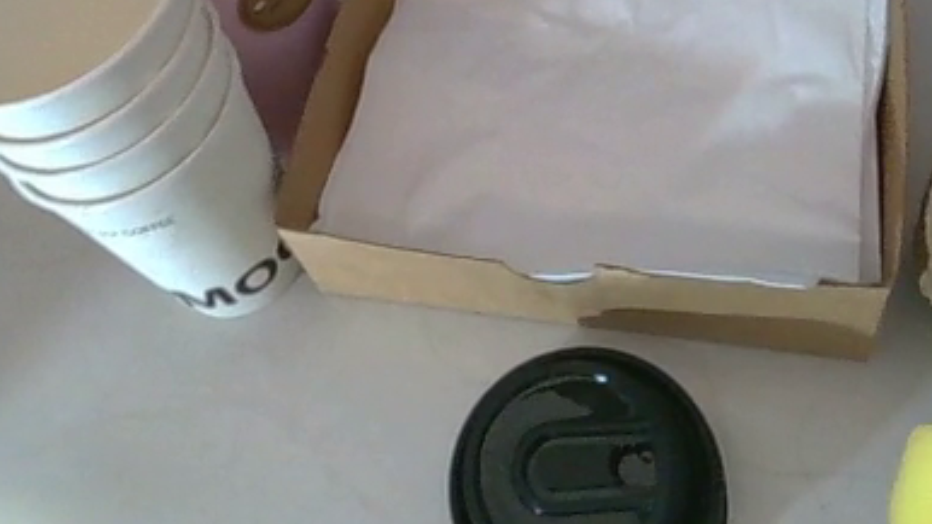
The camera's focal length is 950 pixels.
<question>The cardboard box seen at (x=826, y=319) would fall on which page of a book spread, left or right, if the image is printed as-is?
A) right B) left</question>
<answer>A)</answer>
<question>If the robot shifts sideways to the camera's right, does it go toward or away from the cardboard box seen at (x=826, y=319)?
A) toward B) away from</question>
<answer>A)</answer>
